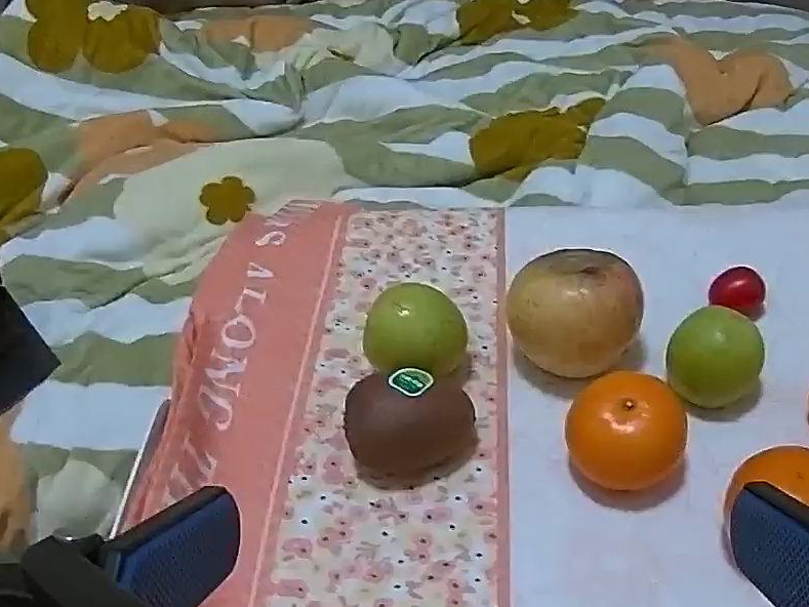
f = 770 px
> How wide is the brown kiwi at x=410, y=420 where the fingers would close on it, in millimeters? Format: JSON
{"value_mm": 63}
> What distance separates the brown kiwi at x=410, y=420 from the camera, in millimeters? Format: JSON
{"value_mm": 357}
